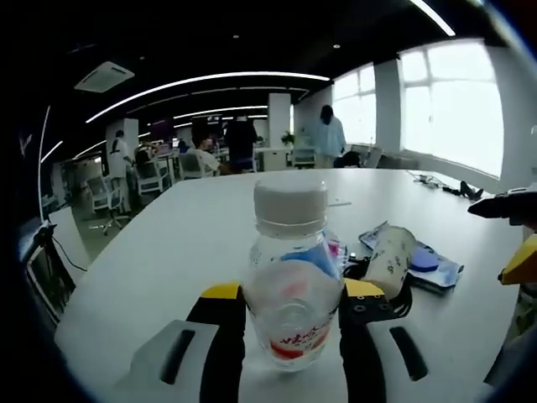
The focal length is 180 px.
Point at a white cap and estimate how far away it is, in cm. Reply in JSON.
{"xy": [289, 201], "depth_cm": 7.0}
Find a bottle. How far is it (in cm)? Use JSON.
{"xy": [294, 280], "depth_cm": 7.9}
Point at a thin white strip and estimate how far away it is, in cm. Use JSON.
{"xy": [237, 73], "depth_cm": 296.1}
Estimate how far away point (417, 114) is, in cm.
184.4
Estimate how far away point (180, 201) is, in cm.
59.8
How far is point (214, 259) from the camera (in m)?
0.294
